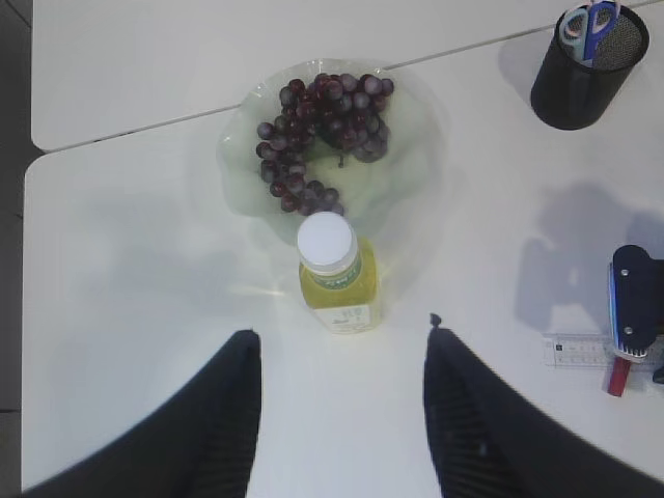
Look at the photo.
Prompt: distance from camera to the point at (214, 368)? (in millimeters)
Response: about 97 mm

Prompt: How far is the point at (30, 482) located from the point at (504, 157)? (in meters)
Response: about 0.597 m

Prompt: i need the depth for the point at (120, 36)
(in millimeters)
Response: about 694 mm

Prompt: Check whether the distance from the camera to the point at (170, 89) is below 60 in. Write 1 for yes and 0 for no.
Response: 1

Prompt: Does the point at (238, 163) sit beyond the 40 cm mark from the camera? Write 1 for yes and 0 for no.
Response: 1

